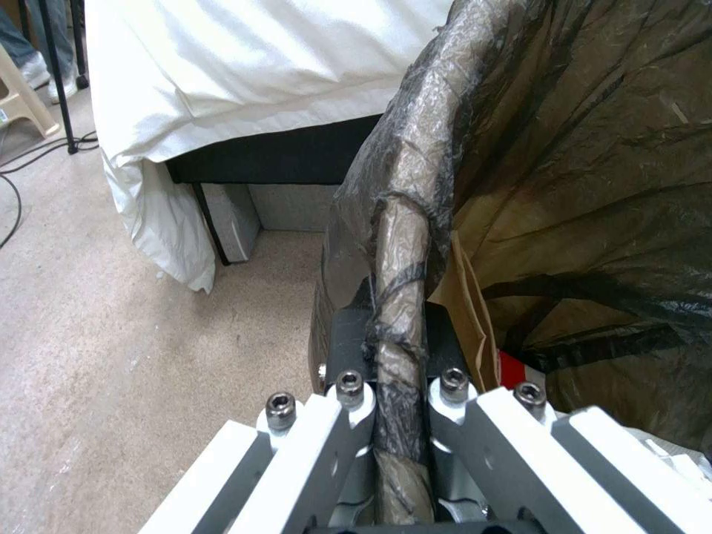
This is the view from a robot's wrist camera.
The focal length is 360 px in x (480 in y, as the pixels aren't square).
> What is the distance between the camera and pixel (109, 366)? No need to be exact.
0.72 m
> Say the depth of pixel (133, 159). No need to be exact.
0.54 m
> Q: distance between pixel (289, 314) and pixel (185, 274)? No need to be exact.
0.22 m
